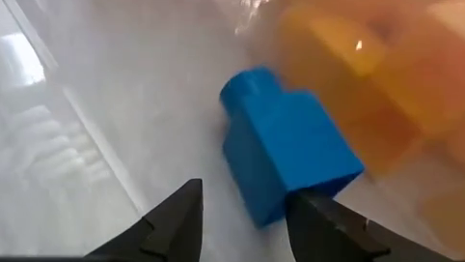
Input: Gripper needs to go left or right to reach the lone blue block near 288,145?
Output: Relative to the end effector, the lone blue block near 288,145 falls on the right.
